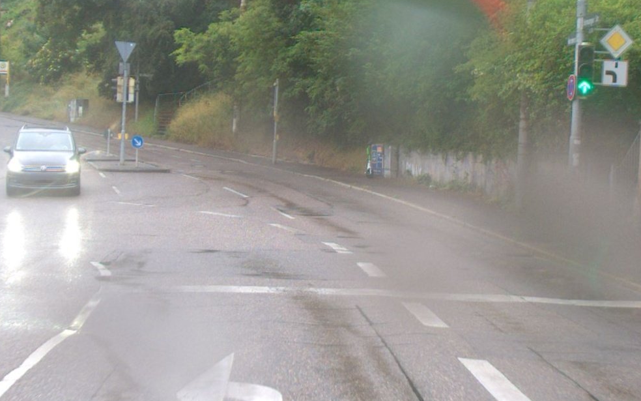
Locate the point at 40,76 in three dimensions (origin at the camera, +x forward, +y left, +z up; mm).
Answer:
(76685, 20404, 8576)

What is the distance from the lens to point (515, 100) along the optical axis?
84.1 feet

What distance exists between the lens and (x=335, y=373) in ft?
24.5

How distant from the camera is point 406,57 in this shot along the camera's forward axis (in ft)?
97.3

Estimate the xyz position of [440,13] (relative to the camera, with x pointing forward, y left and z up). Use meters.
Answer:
(28.18, -3.22, 4.80)

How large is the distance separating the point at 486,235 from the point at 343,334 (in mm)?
11095

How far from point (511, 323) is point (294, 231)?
946 centimetres

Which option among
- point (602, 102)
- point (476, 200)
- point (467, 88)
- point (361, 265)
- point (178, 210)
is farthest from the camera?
point (467, 88)

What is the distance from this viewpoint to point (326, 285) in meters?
12.2

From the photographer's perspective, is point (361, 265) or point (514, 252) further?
point (514, 252)

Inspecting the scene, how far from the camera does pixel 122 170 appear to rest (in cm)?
3605

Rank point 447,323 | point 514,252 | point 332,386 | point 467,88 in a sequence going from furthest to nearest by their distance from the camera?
1. point 467,88
2. point 514,252
3. point 447,323
4. point 332,386

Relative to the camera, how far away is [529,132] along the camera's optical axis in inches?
971

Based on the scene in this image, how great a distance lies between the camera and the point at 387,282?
506 inches

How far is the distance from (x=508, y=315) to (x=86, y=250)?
288 inches

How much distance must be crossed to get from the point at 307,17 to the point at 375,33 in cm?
951

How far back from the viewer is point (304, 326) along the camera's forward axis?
30.8 feet

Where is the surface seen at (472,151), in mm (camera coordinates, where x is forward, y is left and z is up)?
(29647, -4309, 1312)

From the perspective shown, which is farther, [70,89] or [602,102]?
[70,89]

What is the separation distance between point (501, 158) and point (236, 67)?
25.0 m

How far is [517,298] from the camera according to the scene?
11.9 metres

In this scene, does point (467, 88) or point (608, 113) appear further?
point (467, 88)

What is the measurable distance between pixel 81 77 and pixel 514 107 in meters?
52.8
